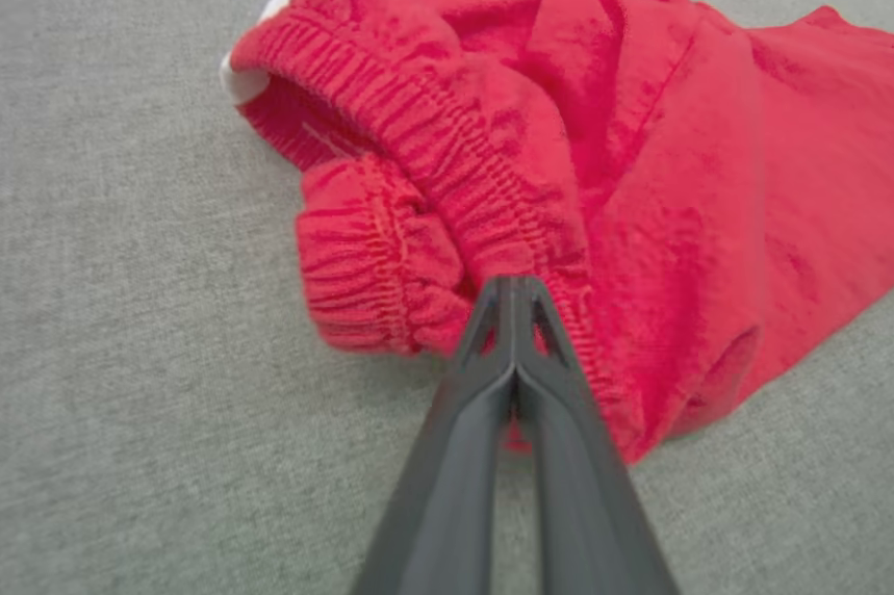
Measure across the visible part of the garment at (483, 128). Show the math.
True span ≈ 20.9 cm
Edges: (245, 34), (888, 290)
Apparent span = √((888 - 245)² + (290 - 34)²) = 692 px
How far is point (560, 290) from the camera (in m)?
0.11
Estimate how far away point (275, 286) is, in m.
0.13
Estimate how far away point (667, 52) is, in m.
0.16
